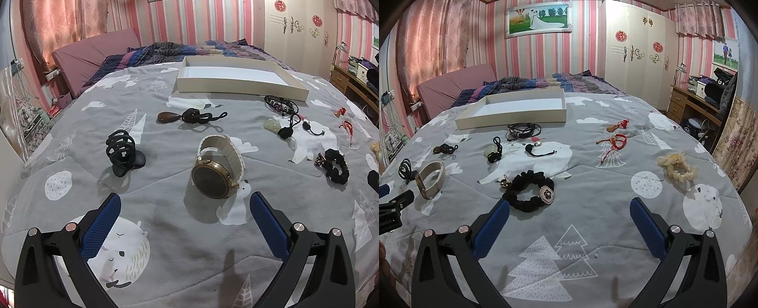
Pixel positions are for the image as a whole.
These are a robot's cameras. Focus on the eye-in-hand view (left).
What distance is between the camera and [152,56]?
1.55 meters

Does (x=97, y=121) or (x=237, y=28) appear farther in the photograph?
(x=237, y=28)

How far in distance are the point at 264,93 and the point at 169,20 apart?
2920mm

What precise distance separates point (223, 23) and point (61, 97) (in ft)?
9.07

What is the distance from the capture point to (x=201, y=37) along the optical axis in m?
2.32

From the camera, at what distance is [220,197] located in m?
0.15

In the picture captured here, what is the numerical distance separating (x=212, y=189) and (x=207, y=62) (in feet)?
1.53

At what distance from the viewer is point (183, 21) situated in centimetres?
209.6

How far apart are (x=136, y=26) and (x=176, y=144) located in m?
3.22

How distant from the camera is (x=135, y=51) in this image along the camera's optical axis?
4.918 feet

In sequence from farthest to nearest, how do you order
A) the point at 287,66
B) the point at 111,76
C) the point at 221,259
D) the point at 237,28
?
1. the point at 237,28
2. the point at 287,66
3. the point at 111,76
4. the point at 221,259

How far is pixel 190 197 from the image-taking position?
16.4 cm

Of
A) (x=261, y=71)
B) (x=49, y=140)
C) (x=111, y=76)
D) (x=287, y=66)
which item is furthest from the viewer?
(x=287, y=66)

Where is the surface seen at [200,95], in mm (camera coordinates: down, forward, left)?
(-124, 317, -23)

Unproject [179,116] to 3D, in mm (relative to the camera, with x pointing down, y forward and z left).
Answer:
(-63, 261, 17)

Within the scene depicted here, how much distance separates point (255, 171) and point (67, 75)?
5.475 ft

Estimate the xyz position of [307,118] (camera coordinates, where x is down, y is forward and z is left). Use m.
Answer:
(-0.072, 0.257, -0.247)

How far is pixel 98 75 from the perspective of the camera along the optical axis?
1288 millimetres

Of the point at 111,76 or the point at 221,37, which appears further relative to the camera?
the point at 221,37

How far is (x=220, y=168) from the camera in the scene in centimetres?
14.1

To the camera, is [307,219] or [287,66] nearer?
[307,219]

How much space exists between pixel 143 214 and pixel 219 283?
3.97 inches

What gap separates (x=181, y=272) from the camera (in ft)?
0.35
